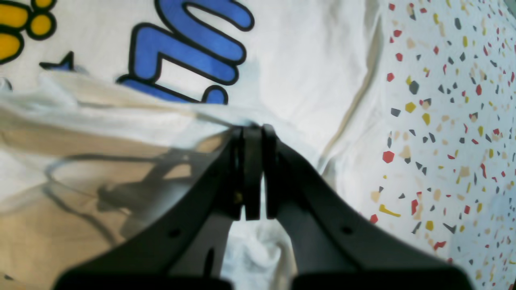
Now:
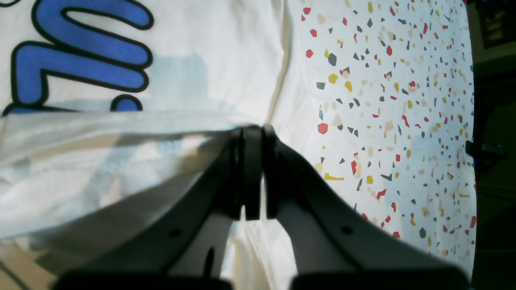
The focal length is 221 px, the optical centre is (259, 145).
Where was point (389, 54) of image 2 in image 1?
[478, 93]
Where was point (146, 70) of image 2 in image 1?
[238, 66]
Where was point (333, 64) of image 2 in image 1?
[414, 93]
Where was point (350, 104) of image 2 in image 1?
[424, 139]
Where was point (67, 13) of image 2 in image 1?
[188, 7]
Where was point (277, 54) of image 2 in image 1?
[360, 71]
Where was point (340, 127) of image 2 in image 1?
[407, 160]
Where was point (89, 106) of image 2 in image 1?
[187, 91]
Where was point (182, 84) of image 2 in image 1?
[266, 85]
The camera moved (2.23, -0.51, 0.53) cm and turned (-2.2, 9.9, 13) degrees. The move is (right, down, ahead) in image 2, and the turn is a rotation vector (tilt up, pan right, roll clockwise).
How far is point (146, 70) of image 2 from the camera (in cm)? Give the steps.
Same point in image 1: (238, 66)
Lens distortion: small
With the camera's turn undone = (238, 66) rotated by (2.2, -9.9, -13) degrees = (179, 65)
Disparity in x = 179 − 146 = 33 px
Pixels from centre = 179 − 259 = -80 px
Depth = (focal length × move right − pixels from centre × move ahead) ÷ disparity = (221 × 2.23 − (-80) × 0.53) ÷ 33 = (492.83 − (-42.4)) ÷ 33 = 535.23 ÷ 33 = 16.2 cm
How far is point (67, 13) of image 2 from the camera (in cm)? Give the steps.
Same point in image 1: (188, 7)
Lens distortion: small
With the camera's turn undone = (188, 7) rotated by (2.2, -9.9, -13) degrees = (106, 8)
Disparity in x = 106 − 67 = 39 px
Pixels from centre = 106 − 259 = -153 px
Depth = (focal length × move right − pixels from centre × move ahead) ÷ disparity = (221 × 2.23 − (-153) × 0.53) ÷ 39 = (492.83 − (-81.09)) ÷ 39 = 573.92 ÷ 39 = 14.7 cm
